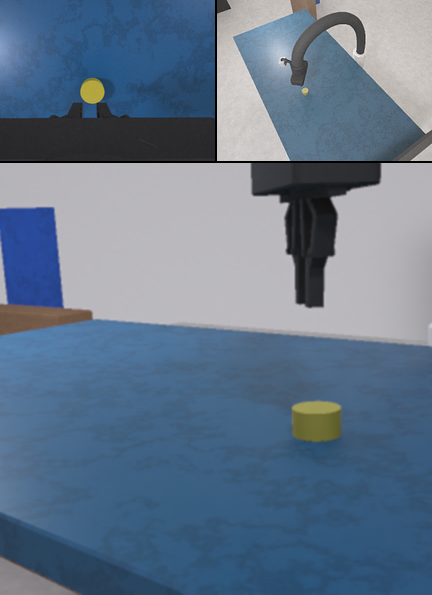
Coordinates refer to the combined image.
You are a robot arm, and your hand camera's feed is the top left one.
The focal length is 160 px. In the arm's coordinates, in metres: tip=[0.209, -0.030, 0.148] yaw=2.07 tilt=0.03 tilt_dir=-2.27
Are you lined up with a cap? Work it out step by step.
Cap: at (92, 90)
Going straight down, the gripper lands at: (90, 89)
Gap right in the picture ≈ 0.004 m
Gap up in the picture ≈ -0.002 m
Picture right, in the arm's axes = (cos(yaw), sin(yaw)) = (cos(2.07), sin(2.07)) = (-0.479, 0.878)
Picture up, in the arm's axes = (-sin(yaw), cos(yaw)) = (-0.878, -0.479)
Move = gap right × picture right + gap up × picture up = 0.004 × (-0.479, 0.878) + (-0.002) × (-0.878, -0.479) = (0.000, 0.004) m
Goal = tip + move = (0.209, -0.030) + (0.000, 0.004) = (0.209, -0.026) m
Length of the move = √(0.000² + 0.004²) = 0.004 m
Lined up (within 0.02 m)? 0.004 < 0.02, so yes
